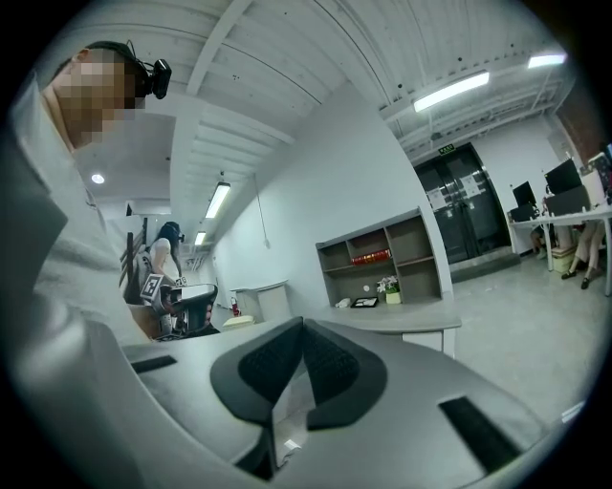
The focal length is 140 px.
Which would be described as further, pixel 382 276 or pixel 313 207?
pixel 313 207

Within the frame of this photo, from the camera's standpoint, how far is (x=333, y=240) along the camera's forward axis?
4.132 ft

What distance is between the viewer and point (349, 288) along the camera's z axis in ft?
3.988

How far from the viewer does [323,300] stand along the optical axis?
1442mm

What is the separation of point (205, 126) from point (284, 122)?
0.958 m

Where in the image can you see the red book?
(370,257)

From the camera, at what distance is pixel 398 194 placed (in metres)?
0.943

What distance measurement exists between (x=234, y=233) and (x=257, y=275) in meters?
1.173

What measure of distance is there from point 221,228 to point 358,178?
3569 mm

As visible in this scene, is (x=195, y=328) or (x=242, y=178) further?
(x=242, y=178)

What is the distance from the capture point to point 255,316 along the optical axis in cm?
151.4

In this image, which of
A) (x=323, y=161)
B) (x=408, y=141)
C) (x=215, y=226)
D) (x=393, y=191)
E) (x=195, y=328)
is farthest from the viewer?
(x=215, y=226)

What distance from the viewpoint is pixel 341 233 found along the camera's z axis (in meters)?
1.290

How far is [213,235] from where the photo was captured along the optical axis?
399.7cm

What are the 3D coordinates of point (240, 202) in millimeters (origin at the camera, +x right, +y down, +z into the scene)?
(-1319, -794, 2652)

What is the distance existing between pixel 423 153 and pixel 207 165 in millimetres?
4053

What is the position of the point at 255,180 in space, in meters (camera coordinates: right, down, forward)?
(-0.873, -1.070, 2.260)

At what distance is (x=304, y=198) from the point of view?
1.571 metres
